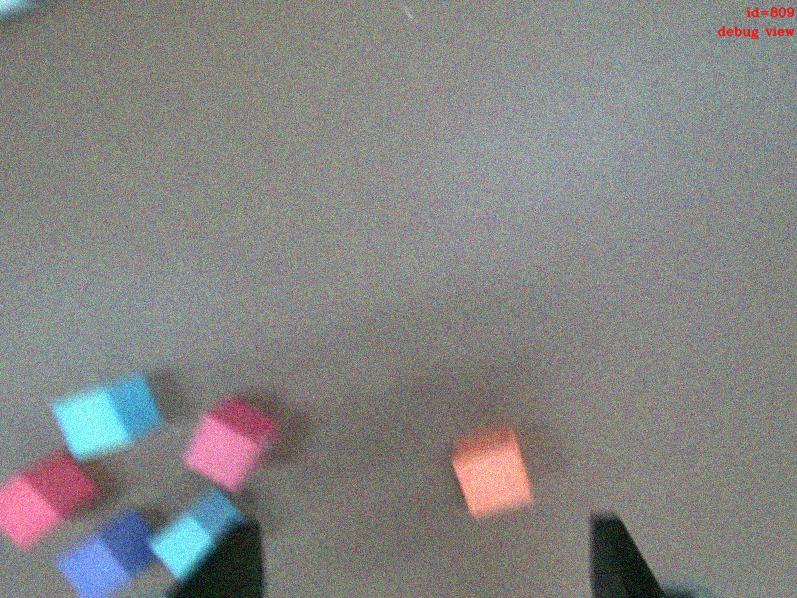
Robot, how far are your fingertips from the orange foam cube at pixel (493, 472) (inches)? 15.4 inches
